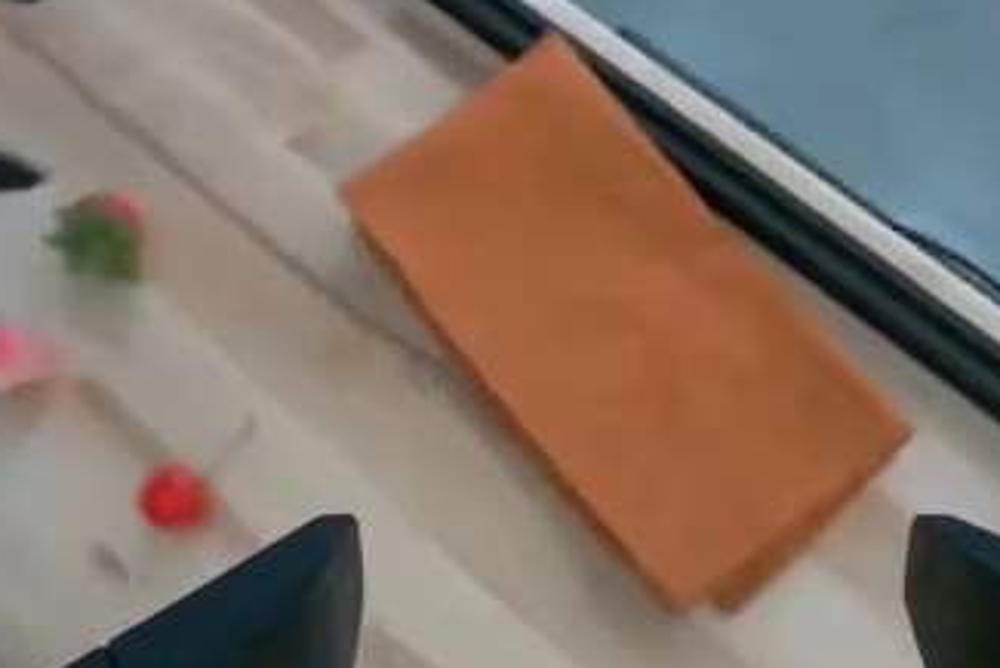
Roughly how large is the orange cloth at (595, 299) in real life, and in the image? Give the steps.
Physical size ≈ 23.1 cm
Edge pixels: (436, 122), (810, 539)
Apparent size = √((810 − 436)² + (539 − 122)²) = 560 px
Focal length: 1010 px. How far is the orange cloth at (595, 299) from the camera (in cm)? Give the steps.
Distance = focal length × physical size / apparent size = 1010 × 23.1 / 560 = 41.7 cm
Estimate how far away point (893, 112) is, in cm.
142.3
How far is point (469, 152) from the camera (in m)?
0.427
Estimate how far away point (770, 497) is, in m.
0.388
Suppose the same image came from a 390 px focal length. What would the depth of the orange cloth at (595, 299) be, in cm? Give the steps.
Distance = focal length × physical size / apparent size = 390 × 23.1 / 560 = 16.1 cm
